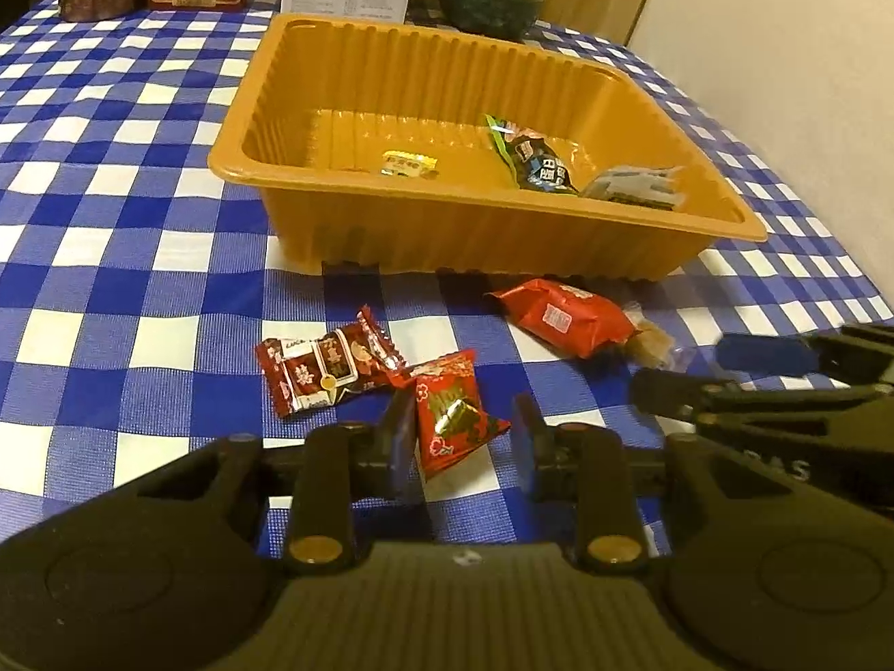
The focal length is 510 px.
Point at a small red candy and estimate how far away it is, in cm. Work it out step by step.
Location: (449, 411)
Edges: (424, 364), (469, 454)
Size in pixels = √((469 - 424)² + (454 - 364)²) = 101 px
Actual size ≈ 3.2 cm
Depth = focal length · actual size / size in pixels = 510 · 3.2 / 101 = 16.2 cm
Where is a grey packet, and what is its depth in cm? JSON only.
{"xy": [637, 186], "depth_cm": 21.4}
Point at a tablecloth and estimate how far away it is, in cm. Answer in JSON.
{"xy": [104, 272], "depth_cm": 18.9}
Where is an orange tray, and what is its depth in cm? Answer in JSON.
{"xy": [480, 251], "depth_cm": 23.5}
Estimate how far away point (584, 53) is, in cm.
61.7
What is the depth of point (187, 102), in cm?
30.4
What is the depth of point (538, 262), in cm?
25.1
